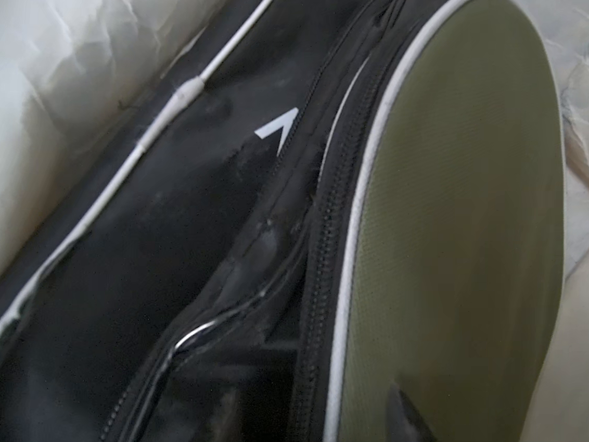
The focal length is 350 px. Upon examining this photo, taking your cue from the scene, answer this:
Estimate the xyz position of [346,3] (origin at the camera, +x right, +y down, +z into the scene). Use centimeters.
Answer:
(2.3, -8.8, 14.7)

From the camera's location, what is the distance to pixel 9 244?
97 mm

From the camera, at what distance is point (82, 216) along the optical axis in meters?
0.10

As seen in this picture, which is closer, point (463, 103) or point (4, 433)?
point (4, 433)

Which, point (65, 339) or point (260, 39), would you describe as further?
point (260, 39)

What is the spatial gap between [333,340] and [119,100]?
97 mm

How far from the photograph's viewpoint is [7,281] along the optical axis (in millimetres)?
94

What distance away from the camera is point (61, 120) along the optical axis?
0.339 ft

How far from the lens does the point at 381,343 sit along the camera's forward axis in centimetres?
9.6

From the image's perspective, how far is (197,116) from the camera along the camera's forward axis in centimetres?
11.6

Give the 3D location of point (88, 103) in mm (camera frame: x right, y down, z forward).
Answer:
(-62, -33, 108)

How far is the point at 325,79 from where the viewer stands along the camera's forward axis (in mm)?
125

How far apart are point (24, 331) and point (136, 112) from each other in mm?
65

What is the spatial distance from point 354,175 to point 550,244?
16.2 cm

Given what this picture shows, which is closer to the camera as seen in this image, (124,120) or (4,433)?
(4,433)

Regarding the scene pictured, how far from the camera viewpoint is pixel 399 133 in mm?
99

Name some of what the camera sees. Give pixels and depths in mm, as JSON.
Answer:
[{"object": "black case", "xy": [147, 243], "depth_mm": 105}, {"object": "olive case", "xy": [454, 216], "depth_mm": 122}]

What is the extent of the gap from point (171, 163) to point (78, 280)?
0.130ft
